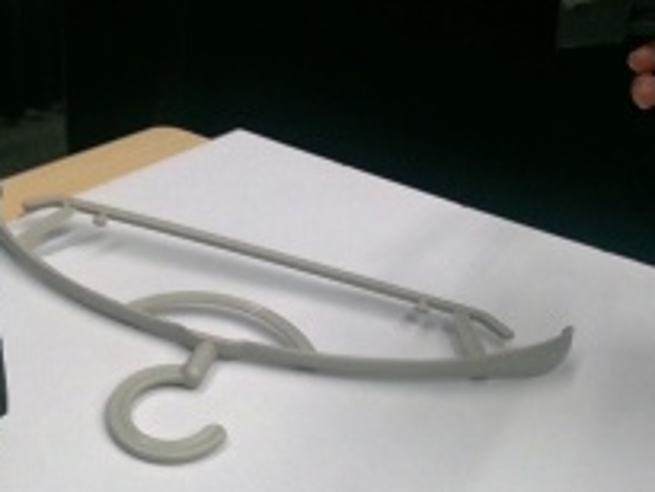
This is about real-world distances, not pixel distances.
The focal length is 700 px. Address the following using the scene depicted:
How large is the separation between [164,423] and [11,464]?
0.076 metres

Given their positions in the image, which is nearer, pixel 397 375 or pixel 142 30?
pixel 397 375

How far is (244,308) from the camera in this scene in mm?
450

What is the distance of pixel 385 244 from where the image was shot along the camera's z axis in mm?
563

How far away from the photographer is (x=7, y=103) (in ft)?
7.738

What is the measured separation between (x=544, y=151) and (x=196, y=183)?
611mm

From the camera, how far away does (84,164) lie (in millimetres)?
644

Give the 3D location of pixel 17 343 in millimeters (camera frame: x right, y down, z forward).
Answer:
(-179, 56, 388)

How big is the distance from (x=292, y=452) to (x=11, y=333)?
18.0cm

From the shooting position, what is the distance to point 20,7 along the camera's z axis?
2.259m

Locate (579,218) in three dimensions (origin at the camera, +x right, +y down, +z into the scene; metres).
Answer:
(0.361, -0.040, 1.028)

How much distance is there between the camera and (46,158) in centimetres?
217.2

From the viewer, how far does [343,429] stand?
1.229 ft

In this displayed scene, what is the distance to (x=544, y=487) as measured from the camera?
0.363m

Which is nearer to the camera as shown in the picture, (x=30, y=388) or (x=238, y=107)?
(x=30, y=388)

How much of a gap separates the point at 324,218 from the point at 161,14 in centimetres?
97.8

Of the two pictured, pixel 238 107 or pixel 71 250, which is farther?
pixel 238 107

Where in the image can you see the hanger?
[273,330]
